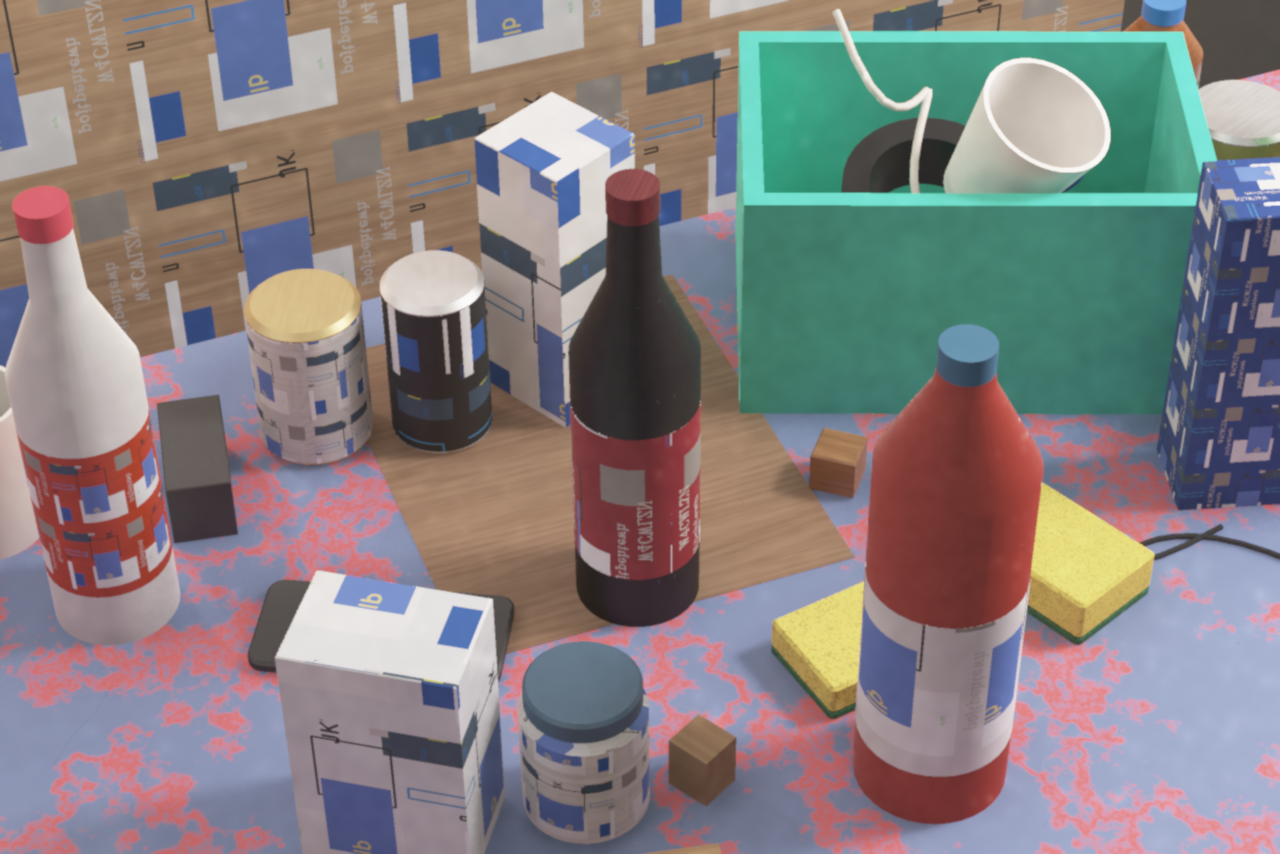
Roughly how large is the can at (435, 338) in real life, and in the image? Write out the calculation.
Real size ≈ 13.3 cm
Edge pixels: (430, 251), (442, 453)
Apparent size = √((442 − 430)² + (453 − 251)²) = 202 px
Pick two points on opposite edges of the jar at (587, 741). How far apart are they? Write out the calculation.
Real size ≈ 7.0 cm
Edge pixels: (520, 743), (648, 741)
Apparent size = √((648 − 520)² + (743 − 741)²) = 128 px
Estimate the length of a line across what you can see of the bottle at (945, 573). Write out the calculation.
Real size ≈ 8.5 cm
Edge pixels: (865, 568), (1029, 579)
Apparent size = √((1029 − 865)² + (579 − 568)²) = 164 px
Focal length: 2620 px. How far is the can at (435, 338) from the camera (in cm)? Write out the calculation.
Distance = focal length × real size ÷ apparent size = 2620 × 13.3 ÷ 202 = 172.5 cm
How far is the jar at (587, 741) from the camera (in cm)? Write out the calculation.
Distance = focal length × real size ÷ apparent size = 2620 × 7.0 ÷ 128 = 143.3 cm
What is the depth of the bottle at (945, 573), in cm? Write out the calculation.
Distance = focal length × real size ÷ apparent size = 2620 × 8.5 ÷ 164 = 135.8 cm
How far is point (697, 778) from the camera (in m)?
1.472
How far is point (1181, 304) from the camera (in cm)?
162.6
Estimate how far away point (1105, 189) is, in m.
1.846
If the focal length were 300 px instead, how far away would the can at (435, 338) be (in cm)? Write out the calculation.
Distance = focal length × real size ÷ apparent size = 300 × 13.3 ÷ 202 = 19.8 cm
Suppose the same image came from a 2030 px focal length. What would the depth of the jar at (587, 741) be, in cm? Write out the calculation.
Distance = focal length × real size ÷ apparent size = 2030 × 7.0 ÷ 128 = 111.0 cm
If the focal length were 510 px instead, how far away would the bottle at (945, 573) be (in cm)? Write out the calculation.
Distance = focal length × real size ÷ apparent size = 510 × 8.5 ÷ 164 = 26.4 cm
